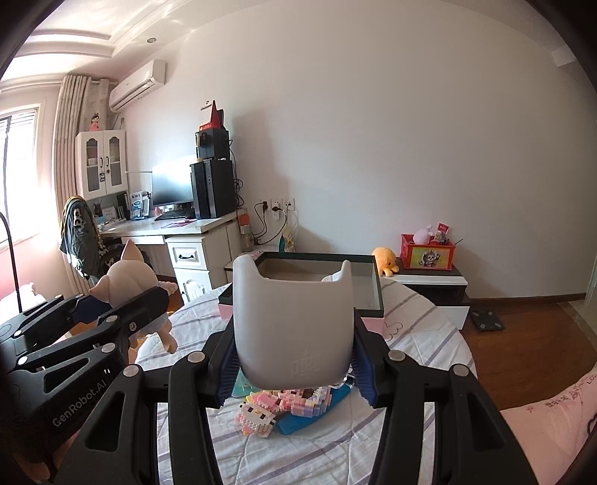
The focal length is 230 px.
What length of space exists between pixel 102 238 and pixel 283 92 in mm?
1877

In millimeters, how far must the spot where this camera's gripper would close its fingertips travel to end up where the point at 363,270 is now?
442

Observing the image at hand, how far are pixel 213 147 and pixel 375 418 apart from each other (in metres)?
1.498

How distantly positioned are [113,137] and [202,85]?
46.21 inches

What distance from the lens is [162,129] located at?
1.612 meters

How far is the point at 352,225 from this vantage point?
148.8 cm

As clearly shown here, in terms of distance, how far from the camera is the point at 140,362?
0.941 feet

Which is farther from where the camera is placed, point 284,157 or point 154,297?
point 284,157

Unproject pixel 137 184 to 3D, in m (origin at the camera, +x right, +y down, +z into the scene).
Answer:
(-1.616, -0.736, 1.891)

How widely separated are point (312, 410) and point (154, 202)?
1.990m

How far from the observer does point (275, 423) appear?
0.202 m

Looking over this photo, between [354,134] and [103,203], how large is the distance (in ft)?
7.995

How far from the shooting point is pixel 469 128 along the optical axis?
102.8cm

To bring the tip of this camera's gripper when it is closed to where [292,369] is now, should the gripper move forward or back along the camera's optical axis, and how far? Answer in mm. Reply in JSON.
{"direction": "back", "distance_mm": 52}

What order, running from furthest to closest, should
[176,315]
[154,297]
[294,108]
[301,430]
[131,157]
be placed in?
[131,157] > [294,108] > [176,315] > [301,430] > [154,297]

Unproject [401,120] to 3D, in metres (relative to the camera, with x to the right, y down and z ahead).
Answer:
(0.684, -0.867, 1.170)

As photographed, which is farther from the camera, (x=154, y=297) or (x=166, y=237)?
(x=166, y=237)

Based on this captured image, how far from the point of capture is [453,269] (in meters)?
1.196

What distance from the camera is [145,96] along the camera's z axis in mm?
1542

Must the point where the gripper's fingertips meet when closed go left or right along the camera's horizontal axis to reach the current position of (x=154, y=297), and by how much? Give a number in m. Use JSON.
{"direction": "left", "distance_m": 0.085}

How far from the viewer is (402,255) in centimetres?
138.1

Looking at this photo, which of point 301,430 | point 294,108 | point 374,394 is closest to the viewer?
point 374,394

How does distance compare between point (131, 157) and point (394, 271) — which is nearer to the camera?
point (394, 271)

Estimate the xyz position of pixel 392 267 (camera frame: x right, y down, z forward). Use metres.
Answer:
(0.560, 0.065, 1.228)

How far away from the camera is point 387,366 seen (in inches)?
2.76

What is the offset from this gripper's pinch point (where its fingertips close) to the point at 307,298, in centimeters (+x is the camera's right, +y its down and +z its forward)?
(0.4, -2.1, -4.6)

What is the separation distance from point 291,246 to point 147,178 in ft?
5.268
